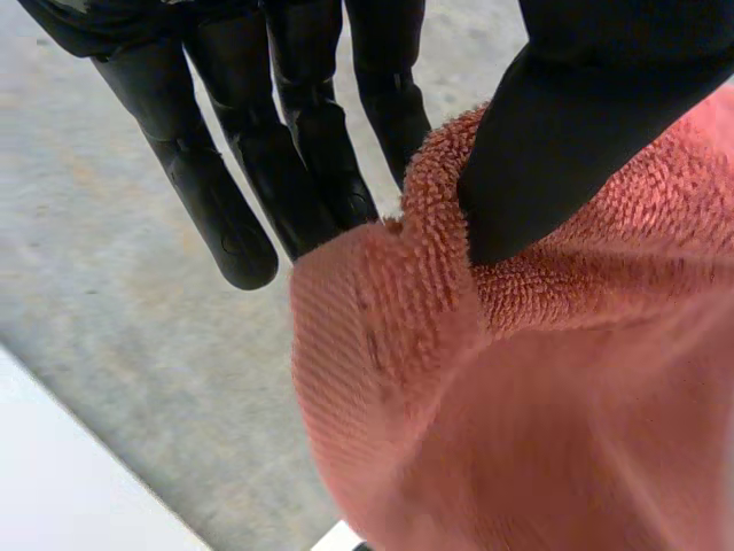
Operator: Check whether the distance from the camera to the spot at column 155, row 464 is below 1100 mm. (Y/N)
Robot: Y.
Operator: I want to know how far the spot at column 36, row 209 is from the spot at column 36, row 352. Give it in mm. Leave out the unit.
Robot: 185
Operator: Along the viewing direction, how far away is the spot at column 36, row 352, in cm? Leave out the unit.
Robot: 57.9
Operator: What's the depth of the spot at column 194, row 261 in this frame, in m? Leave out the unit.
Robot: 0.608
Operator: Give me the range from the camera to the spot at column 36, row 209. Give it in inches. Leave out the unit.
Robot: 22.5
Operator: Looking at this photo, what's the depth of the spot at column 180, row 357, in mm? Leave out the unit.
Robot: 609
